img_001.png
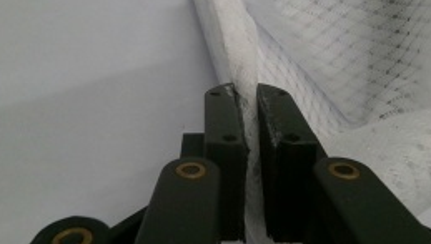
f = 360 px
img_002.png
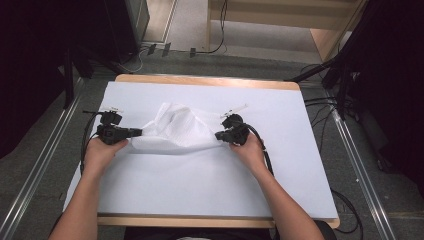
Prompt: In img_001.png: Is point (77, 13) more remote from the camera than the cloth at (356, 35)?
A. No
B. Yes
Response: A. No

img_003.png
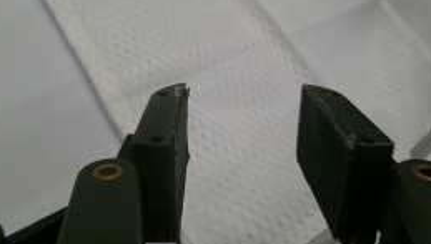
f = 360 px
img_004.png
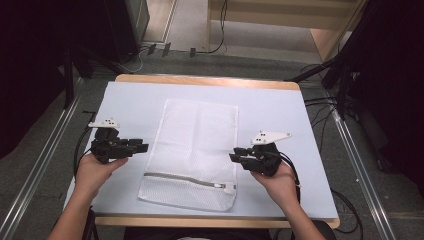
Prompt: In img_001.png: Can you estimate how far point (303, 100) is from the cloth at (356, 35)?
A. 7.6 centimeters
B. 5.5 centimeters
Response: B. 5.5 centimeters

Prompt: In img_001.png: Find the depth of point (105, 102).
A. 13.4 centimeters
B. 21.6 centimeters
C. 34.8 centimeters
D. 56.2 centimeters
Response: A. 13.4 centimeters

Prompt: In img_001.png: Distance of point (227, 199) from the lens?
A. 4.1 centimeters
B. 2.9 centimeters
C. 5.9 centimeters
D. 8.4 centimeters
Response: D. 8.4 centimeters

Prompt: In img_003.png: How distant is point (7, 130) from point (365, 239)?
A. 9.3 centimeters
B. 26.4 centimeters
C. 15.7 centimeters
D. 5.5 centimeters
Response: C. 15.7 centimeters

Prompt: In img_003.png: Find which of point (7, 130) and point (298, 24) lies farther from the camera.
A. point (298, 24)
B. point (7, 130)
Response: A. point (298, 24)

